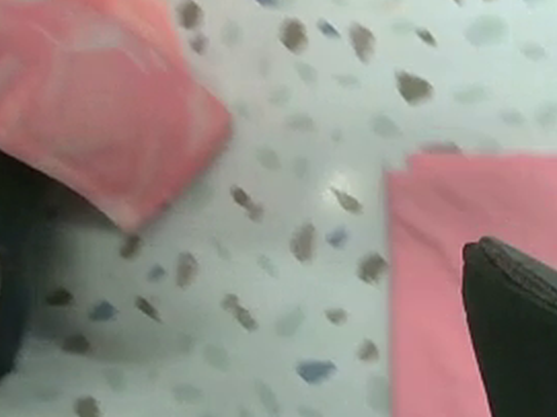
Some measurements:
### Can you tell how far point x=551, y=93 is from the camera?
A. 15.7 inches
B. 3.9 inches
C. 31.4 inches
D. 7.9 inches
A. 15.7 inches

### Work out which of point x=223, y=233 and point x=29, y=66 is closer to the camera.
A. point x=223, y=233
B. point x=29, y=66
B. point x=29, y=66

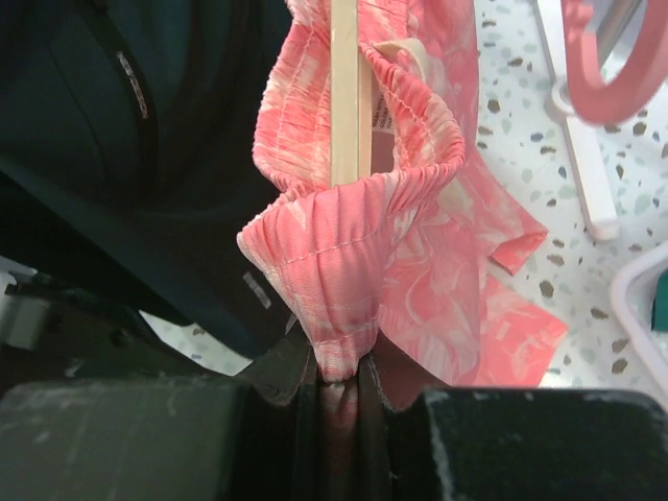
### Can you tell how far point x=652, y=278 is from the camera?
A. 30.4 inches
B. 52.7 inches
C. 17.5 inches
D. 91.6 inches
C. 17.5 inches

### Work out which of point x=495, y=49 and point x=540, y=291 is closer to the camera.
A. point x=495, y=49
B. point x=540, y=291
B. point x=540, y=291

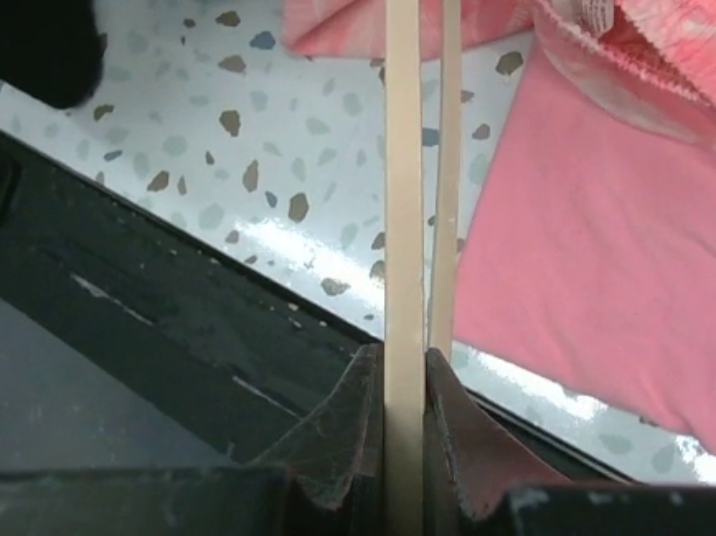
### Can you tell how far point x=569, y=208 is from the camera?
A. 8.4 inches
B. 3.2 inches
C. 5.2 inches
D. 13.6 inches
D. 13.6 inches

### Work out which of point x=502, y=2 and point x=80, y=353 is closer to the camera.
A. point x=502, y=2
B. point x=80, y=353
A. point x=502, y=2

